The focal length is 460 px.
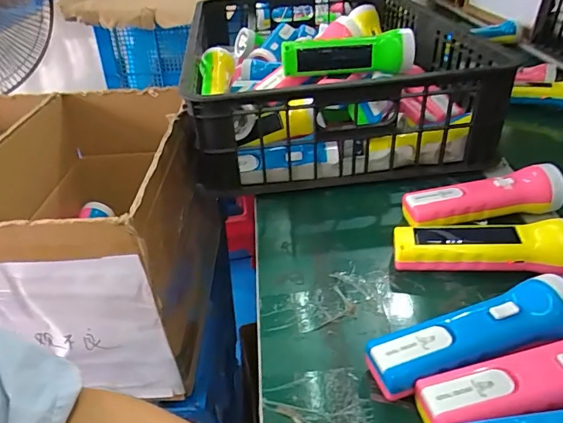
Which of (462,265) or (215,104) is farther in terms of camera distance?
(215,104)

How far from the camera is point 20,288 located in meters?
0.439

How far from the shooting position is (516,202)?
0.488 metres

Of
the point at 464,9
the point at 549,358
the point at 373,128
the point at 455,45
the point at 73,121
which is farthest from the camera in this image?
the point at 464,9

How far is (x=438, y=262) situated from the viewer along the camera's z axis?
1.416ft

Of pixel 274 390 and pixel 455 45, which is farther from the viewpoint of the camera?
pixel 455 45

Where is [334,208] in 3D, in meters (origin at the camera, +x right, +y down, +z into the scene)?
(0.064, -0.003, 0.550)

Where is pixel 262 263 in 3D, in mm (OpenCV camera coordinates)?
(-20, 54, 476)

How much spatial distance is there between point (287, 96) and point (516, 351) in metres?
0.328

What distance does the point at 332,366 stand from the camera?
1.207 feet

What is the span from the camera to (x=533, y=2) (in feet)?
4.034

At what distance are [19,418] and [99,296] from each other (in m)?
0.222

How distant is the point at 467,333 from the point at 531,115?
0.570 m

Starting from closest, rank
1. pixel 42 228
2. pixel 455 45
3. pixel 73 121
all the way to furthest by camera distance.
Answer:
pixel 42 228, pixel 455 45, pixel 73 121

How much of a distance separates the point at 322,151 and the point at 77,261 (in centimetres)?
30.6

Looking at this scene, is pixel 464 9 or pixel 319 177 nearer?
pixel 319 177

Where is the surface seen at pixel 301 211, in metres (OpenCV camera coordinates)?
(0.024, 0.000, 0.551)

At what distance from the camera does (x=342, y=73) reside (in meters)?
0.565

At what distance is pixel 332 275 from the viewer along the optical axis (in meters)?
0.452

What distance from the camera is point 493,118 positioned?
0.547m

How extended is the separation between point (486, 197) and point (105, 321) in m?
0.417

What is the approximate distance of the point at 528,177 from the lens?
0.497m

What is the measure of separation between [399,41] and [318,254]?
0.931ft
